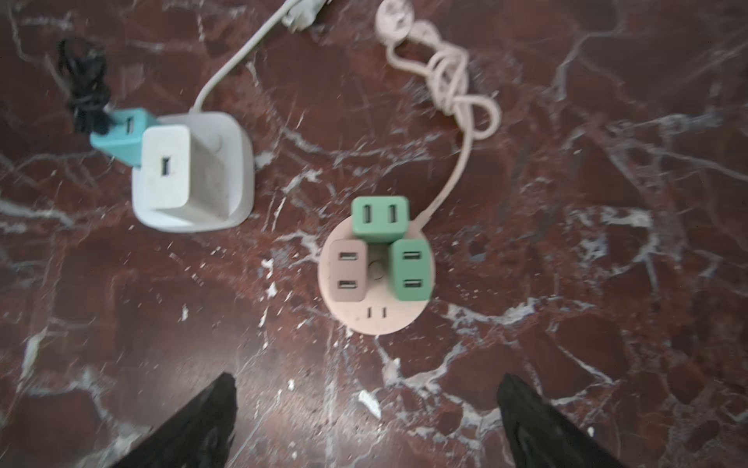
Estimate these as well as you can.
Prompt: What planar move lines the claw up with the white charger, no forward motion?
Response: The move is 126 millimeters left and 42 millimeters up.

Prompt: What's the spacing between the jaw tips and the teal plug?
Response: About 233 millimeters.

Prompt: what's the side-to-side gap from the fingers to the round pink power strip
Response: Probably 13 millimeters right.

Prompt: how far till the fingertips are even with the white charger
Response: 117 millimeters along the approach axis.

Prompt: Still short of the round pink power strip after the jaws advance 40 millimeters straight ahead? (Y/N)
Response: Y

